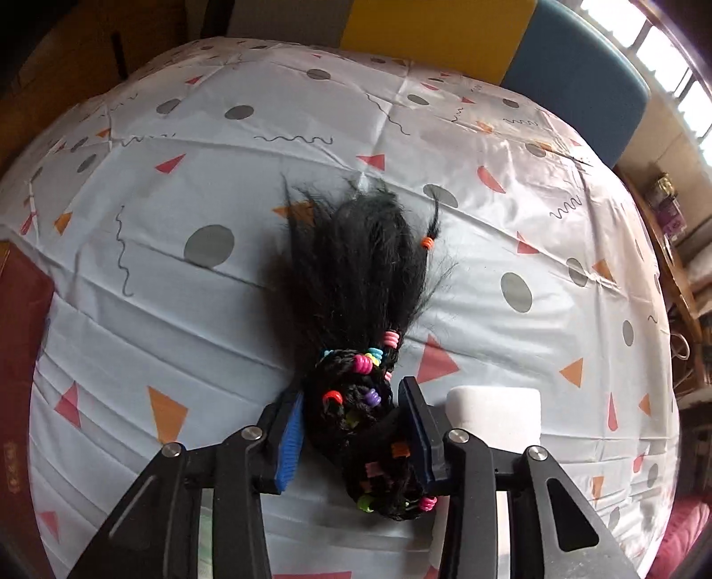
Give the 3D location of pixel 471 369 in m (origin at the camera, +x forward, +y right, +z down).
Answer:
(0.140, 0.065, 0.033)

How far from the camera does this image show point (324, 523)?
98mm

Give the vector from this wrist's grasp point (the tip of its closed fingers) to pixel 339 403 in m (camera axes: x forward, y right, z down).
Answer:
(-0.029, -0.007, -0.001)

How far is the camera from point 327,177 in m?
0.174

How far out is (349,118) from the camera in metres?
0.225

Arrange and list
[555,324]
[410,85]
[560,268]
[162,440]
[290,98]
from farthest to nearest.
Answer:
[410,85], [290,98], [560,268], [555,324], [162,440]

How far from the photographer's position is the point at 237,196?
154mm

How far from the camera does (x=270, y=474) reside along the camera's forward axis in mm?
63

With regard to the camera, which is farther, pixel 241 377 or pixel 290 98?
pixel 290 98

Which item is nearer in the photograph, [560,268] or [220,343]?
[220,343]

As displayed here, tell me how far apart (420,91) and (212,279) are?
0.385m

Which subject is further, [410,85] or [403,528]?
[410,85]

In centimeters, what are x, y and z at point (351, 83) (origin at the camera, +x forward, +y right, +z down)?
(25.3, -0.3, -28.1)

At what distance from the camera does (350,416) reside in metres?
0.103

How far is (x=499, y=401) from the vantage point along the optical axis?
11.4cm

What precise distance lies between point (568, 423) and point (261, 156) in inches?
11.71

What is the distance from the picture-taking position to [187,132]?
0.586 ft

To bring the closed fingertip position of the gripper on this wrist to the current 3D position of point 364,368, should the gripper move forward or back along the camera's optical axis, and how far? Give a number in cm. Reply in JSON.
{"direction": "back", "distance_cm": 2.3}

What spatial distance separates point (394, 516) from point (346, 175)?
0.202 m

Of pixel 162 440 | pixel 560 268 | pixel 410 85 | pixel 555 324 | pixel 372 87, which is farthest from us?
pixel 410 85

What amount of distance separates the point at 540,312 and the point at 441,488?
0.160 m

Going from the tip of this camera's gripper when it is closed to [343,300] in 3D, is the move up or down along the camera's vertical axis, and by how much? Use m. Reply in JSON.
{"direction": "up", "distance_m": 0.041}

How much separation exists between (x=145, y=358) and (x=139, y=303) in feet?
0.105

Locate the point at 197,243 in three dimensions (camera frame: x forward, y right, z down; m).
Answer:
(0.136, -0.090, -0.039)

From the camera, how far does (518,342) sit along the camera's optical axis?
0.502ft

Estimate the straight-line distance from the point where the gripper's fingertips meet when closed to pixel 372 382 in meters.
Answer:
0.023

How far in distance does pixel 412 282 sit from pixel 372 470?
0.291 feet
